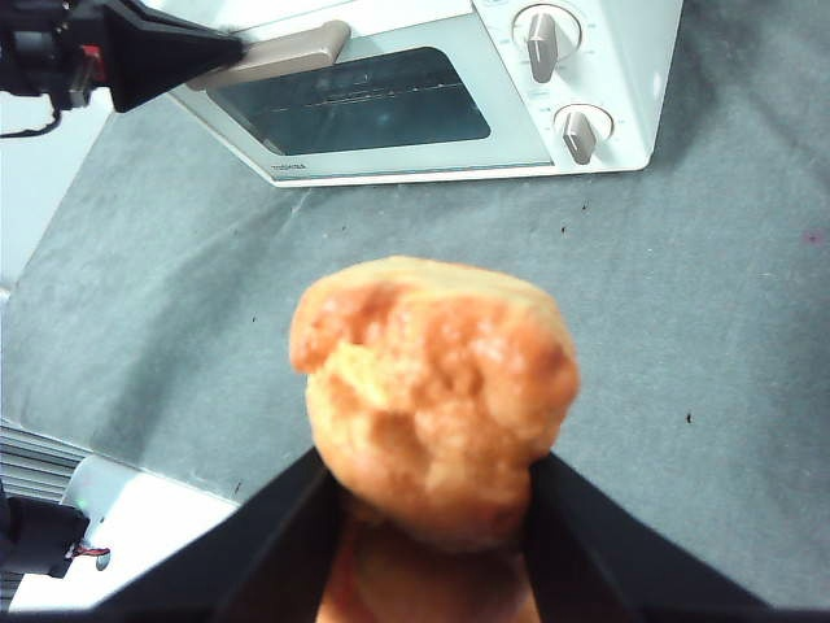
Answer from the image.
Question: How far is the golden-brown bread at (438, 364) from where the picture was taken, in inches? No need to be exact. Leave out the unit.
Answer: 3

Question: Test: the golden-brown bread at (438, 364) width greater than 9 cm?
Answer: Nope

